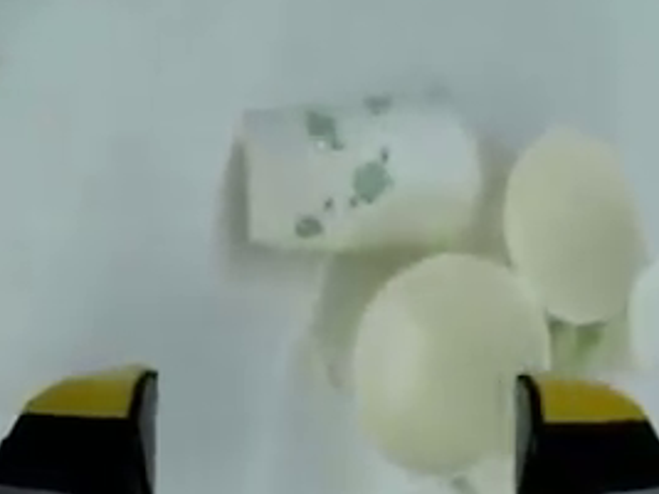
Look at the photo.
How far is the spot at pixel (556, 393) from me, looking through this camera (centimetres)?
10.1cm
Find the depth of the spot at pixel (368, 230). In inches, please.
7.5in
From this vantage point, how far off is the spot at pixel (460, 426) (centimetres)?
15.7cm
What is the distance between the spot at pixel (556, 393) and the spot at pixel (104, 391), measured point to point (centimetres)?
9.4cm
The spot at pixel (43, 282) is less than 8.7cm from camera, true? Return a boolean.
false
